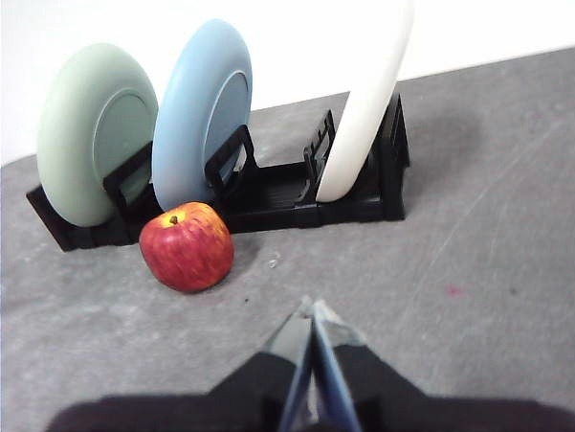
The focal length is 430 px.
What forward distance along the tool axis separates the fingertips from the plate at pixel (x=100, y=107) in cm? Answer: 31.1 centimeters
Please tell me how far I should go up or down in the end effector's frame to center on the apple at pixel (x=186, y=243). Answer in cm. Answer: Down: 6.1 centimeters
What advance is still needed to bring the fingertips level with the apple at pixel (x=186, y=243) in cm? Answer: 19.6 centimeters
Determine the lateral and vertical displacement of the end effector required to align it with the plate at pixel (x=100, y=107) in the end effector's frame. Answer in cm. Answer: Left: 20.2 centimeters, up: 3.0 centimeters
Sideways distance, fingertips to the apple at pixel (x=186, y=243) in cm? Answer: Left: 10.0 centimeters
